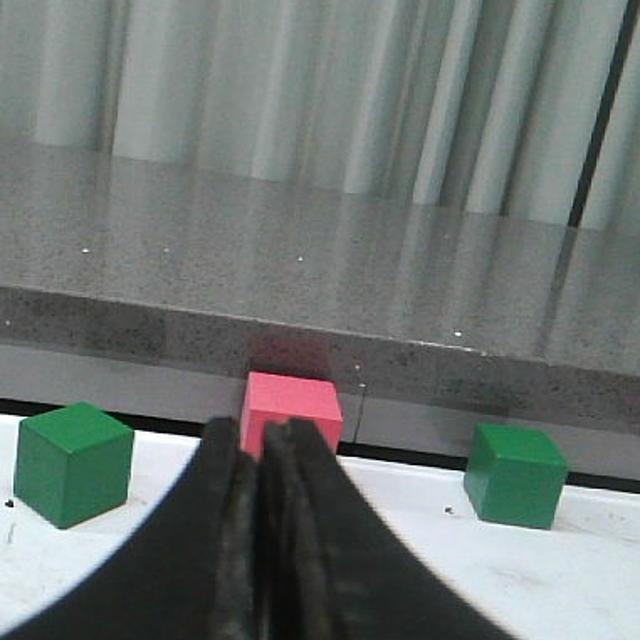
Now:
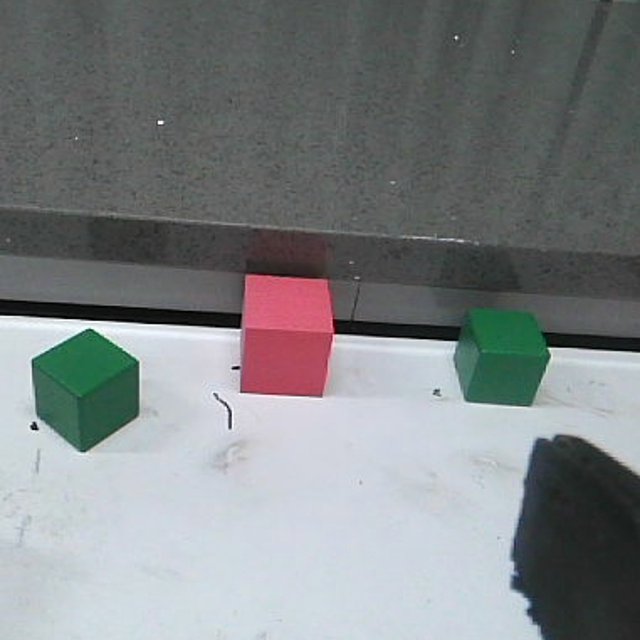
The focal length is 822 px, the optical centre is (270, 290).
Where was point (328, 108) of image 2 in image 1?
[327, 258]
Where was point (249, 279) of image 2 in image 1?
[253, 375]
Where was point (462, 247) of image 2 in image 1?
[470, 356]
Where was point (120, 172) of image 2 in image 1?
[127, 274]
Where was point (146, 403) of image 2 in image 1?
[135, 494]
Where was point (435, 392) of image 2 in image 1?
[447, 510]
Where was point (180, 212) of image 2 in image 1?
[187, 304]
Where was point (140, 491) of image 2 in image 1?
hidden
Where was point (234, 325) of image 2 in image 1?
hidden
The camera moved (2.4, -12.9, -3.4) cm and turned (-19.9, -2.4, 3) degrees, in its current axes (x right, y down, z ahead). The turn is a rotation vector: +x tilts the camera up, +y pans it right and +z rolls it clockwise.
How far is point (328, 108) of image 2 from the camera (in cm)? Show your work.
In image 1: (327, 258)
Lens distortion: small
Corrected for the turn = (327, 258) rotated by (19.9, 2.4, -3) degrees = (358, -49)
Shift in y = -49 - 108 = -157 px
Pixels from centre = -49 - 290 = -339 px
Depth = (focal length * move down - pixels from centre * move ahead) / shift = (822 * (-12.9) - (-339) * (-3.4)) / (-157) = (-10603.8 - 1152.6) / (-157) = -11756.4 / (-157) = 74.9 cm
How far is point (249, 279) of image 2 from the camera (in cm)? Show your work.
In image 1: (253, 375)
Lens distortion: small
Corrected for the turn = (253, 375) rotated by (19.9, 2.4, -3) degrees = (285, 85)
Shift in y = 85 - 279 = -194 px
Pixels from centre = 85 - 290 = -205 px
Depth = (focal length * move down - pixels from centre * move ahead) / shift = (822 * (-12.9) - (-205) * (-3.4)) / (-194) = (-10603.8 - 697) / (-194) = -11300.8 / (-194) = 58.3 cm
